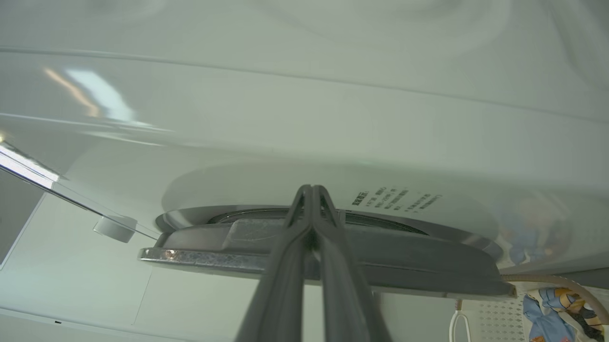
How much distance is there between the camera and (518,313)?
419mm

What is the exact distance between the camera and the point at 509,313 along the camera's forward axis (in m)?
0.434

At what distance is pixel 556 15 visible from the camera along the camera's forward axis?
164 mm

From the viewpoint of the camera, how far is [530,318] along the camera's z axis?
0.378 m

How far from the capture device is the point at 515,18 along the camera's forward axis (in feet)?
0.510

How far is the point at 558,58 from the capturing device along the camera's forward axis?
0.476ft
